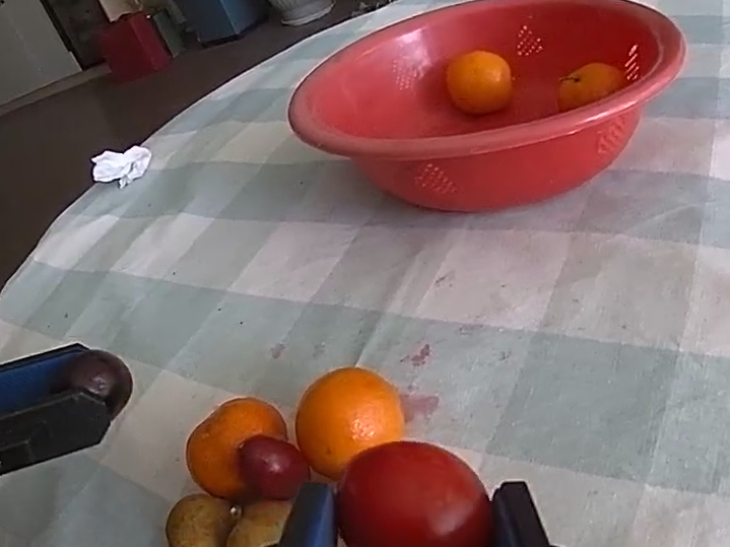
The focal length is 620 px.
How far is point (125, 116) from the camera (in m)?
2.289
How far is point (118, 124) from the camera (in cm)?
223.9
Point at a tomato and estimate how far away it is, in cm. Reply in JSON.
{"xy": [410, 509], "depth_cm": 11.0}
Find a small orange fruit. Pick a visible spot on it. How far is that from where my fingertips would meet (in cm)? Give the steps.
Where the fingertips would meet: pixel (415, 514), depth ≈ 12.9 cm
Small orange fruit: pixel (348, 409), depth ≈ 19.0 cm
Ahead = object depth − fingertip depth = 19.0 − 12.9 = 6.1 cm
Right of the fingertips ≈ -2.0 cm
Down from the fingertips ≈ -1.6 cm
Distance = √(ahead² + right² + down²) = √(6.1² + (-2.0)² + (-1.6)²) = 6.6 cm
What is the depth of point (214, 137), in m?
0.438
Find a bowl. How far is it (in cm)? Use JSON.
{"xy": [377, 107], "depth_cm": 34.0}
